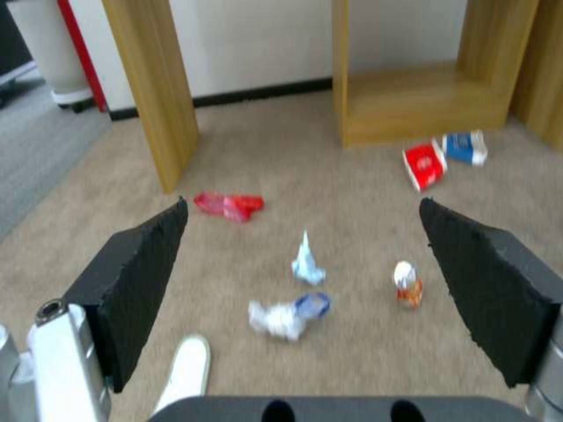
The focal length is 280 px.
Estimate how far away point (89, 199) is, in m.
1.075
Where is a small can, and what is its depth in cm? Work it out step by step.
Pixel: (407, 282)
Edges: (395, 287), (421, 282)
Size in pixels = sqrt((421 - 395)^2 + (287 - 282)^2) = 26 px
True size: about 5.4 cm
Depth = focal length * true size / size in pixels = 280 * 5.4 / 26 = 58.2 cm
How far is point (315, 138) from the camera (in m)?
1.144
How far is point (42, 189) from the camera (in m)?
1.179
